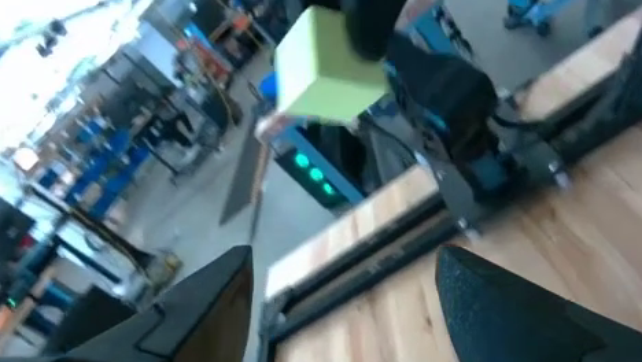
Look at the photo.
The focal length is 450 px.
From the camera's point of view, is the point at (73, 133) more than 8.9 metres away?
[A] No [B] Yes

[A]

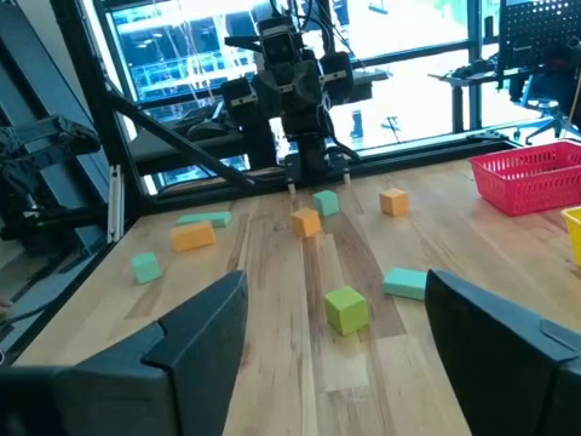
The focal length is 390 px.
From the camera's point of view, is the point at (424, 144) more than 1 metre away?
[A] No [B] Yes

[A]

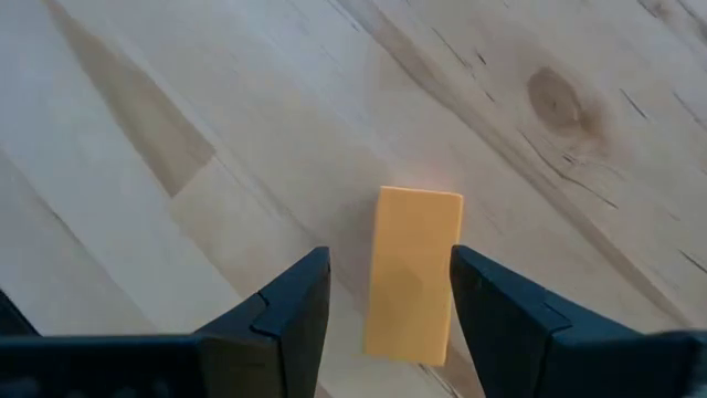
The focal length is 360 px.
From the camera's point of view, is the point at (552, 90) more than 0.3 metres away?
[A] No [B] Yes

[A]

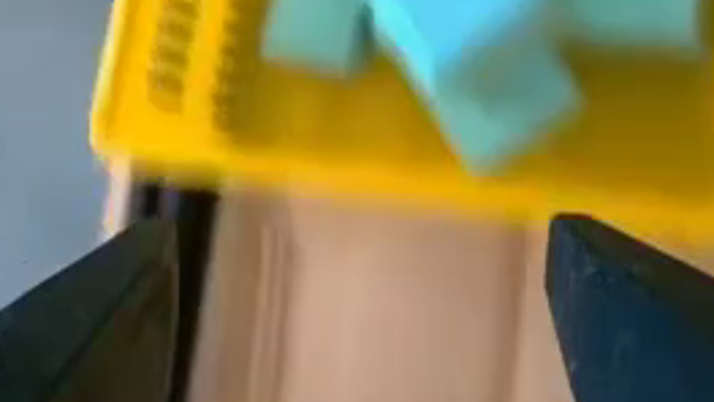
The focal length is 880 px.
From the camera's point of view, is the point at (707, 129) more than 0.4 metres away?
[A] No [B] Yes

[A]

